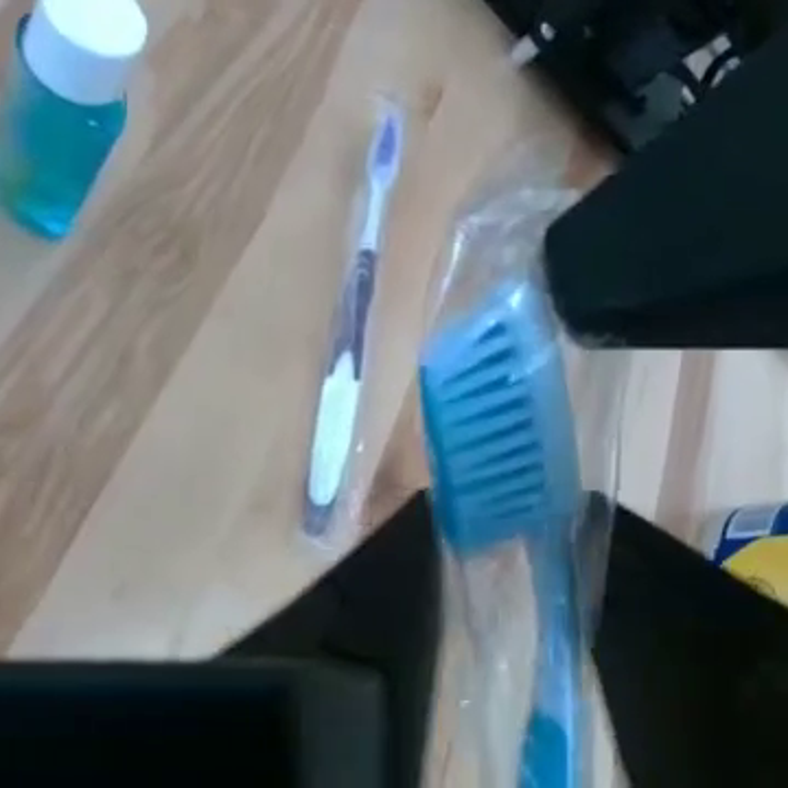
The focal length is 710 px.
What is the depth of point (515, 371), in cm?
7.9
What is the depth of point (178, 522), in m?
0.23
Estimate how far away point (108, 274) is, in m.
0.24
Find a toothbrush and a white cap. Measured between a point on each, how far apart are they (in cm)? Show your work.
Toothbrush: at (338, 406), depth ≈ 27.8 cm
White cap: at (75, 53), depth ≈ 16.1 cm
Offset in the image plane ≈ 9.2 cm
Depth offset = 27.8 - 16.1 = 11.7 cm
Straight-line distance = √(offset in the image plane² + depth offset²) = √(9.2² + 11.7²) = 14.9 cm
